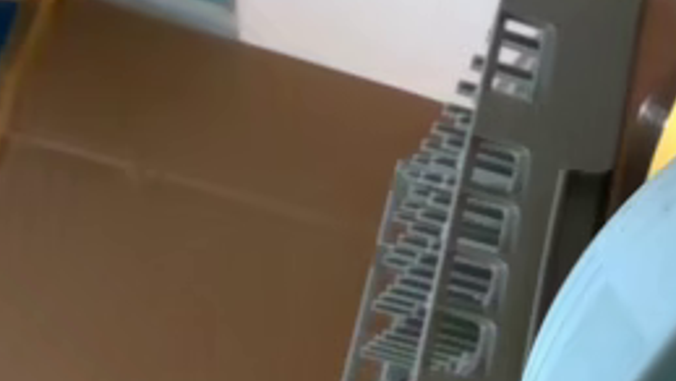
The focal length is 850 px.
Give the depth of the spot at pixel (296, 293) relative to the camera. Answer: 46.4 inches
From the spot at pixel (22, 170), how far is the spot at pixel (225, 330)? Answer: 13.4 inches
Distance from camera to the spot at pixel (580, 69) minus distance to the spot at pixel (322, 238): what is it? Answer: -24.7 inches
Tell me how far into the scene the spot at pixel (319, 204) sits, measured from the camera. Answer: 47.3 inches
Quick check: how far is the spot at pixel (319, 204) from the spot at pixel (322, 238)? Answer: 1.9 inches
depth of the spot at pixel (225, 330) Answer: 45.8 inches
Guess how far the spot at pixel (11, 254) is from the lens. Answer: 46.6 inches
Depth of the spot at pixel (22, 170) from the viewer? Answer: 47.5 inches
